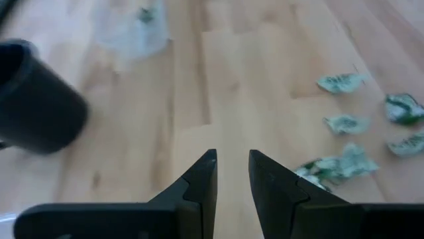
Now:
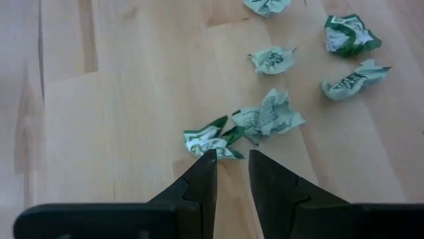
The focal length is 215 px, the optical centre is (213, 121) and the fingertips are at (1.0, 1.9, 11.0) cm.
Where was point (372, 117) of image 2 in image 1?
out of view
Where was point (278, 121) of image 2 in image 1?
[357, 166]
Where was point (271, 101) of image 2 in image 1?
[351, 151]
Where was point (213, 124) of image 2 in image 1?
[304, 166]
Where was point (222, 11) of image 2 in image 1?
[301, 88]
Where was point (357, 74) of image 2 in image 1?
[418, 138]
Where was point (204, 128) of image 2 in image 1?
[297, 169]
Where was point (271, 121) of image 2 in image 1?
[351, 166]
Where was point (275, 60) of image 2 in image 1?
[349, 124]
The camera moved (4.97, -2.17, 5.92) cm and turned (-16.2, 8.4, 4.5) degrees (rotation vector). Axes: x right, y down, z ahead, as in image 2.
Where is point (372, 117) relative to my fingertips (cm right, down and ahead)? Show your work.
Same point in image 1: out of view, so can't triangulate
Depth ≈ 13.8 cm
Right of the camera = (x − centre x) × depth / focal length = (372 − 213) × 13.8 / 215 = 10.2 cm
Down from the camera = (y − centre y) × depth / focal length = (117 − 121) × 13.8 / 215 = -0.3 cm
Offset = (right, down, depth) − fingertips = (10.2, -0.3, 13.8) − (1.0, 1.9, 11.0) = (9.2, -2.2, 2.8) cm
Between the fingers? no
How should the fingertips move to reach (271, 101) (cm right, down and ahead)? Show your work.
Same point in image 1: (351, 151)
Lens distortion: small
Corrected for the turn = (351, 151) rotated by (16.2, -8.4, -4.5) degrees = (310, 81)
Parallax in x = 310 − 271 = 39 px
Pixels from centre = 310 − 213 = 97 px
Depth = (focal length × move right − pixels from centre × move ahead) / parallax = (215 × 4.97 − 97 × 5.92) / 39 = (1068.55 − 574.24) / 39 = 494.31 / 39 = 12.7 cm
Right of the camera = (x − centre x) × depth / focal length = (271 − 213) × 12.7 / 215 = 3.4 cm
Down from the camera = (y − centre y) × depth / focal length = (101 − 121) × 12.7 / 215 = -1.2 cm
Offset = (right, down, depth) − fingertips = (3.4, -1.2, 12.7) − (1.0, 1.9, 11.0) = (2.4, -3.1, 1.7) cm
Between the fingers? no
